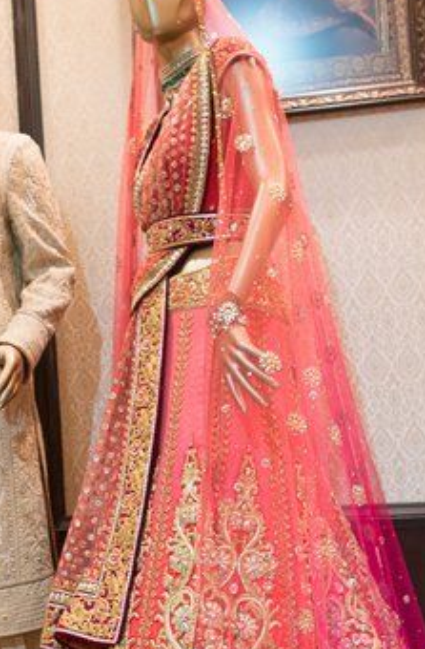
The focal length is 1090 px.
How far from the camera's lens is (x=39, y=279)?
8.20ft

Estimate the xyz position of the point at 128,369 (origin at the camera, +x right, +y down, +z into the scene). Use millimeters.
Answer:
(-167, 90, 2160)

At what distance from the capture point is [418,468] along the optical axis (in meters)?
2.81

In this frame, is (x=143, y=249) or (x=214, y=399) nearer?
(x=214, y=399)

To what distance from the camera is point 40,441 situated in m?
2.55

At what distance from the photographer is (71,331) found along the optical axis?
9.76 feet

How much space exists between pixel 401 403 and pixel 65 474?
3.00 ft

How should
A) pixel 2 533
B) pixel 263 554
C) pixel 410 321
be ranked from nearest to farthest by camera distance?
1. pixel 263 554
2. pixel 2 533
3. pixel 410 321

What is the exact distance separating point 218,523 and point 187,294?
1.46 ft

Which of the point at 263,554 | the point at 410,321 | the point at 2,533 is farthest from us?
the point at 410,321

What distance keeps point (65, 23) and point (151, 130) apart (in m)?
0.97

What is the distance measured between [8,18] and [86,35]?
9.1 inches

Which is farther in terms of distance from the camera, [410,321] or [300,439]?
[410,321]

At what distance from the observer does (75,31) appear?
119 inches

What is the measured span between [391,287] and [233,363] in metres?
1.09

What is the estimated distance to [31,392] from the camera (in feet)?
8.25

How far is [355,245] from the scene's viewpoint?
2866 mm

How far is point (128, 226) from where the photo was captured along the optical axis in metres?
2.35

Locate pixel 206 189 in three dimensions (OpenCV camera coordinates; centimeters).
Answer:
(-1, -26, 211)

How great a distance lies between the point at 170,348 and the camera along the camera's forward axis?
2053mm

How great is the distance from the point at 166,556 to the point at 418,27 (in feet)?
5.27

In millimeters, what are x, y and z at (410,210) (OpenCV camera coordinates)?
(505, -287, 2847)

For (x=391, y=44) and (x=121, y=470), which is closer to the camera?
(x=121, y=470)
